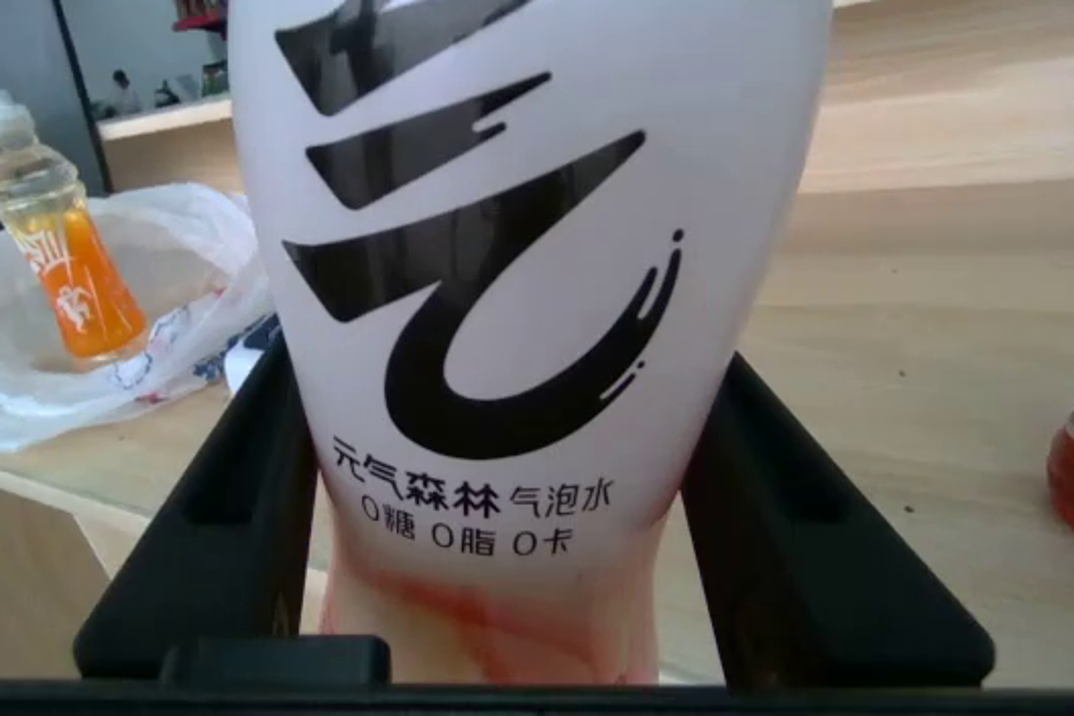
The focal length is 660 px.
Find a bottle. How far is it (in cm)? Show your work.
Position in the image: (33, 186)
Edge pixels: (17, 241), (86, 207)
Apparent size = sqrt((86 - 17)^2 + (241 - 207)^2) = 77 px
Actual size ≈ 5.9 cm
Distance = focal length * actual size / apparent size = 660 * 5.9 / 77 = 50.6 cm
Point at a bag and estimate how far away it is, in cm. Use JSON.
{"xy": [3, 393], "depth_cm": 48.7}
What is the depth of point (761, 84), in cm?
6.3
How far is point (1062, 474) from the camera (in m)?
0.232
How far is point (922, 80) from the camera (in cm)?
49.4
